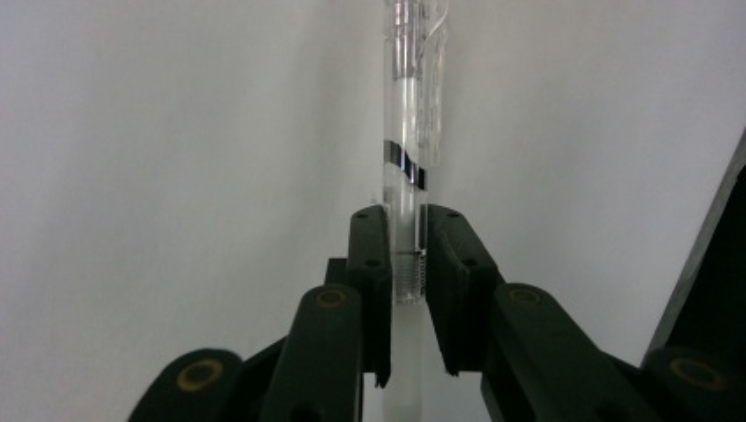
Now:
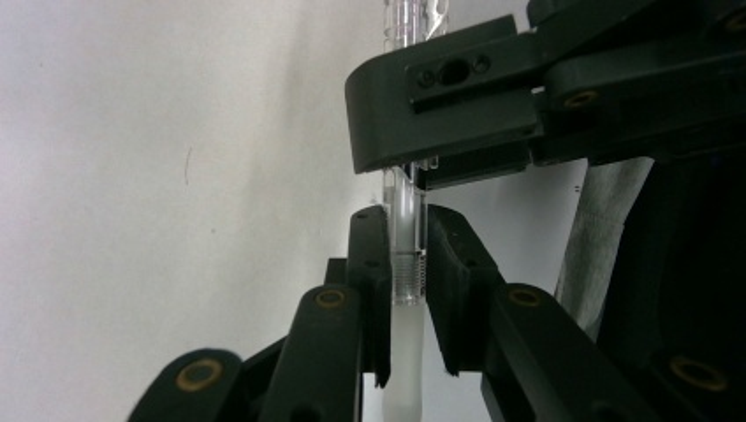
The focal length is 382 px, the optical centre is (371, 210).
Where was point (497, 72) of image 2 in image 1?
moved
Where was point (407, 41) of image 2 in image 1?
moved
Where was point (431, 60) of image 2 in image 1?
moved
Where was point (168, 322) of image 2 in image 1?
[317, 120]
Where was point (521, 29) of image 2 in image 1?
out of view
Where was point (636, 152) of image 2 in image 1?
moved
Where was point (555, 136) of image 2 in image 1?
moved
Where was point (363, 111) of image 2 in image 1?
moved
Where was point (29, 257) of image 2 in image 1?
[188, 25]
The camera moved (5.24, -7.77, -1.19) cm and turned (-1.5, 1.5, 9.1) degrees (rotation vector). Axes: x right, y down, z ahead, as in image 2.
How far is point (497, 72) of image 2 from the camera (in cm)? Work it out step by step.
Same point in image 1: it moved, so can't triangulate
Estimated depth ≈ 5.8 cm
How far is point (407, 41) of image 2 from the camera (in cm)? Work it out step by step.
Same point in image 1: it moved, so can't triangulate
Estimated depth ≈ 8.4 cm
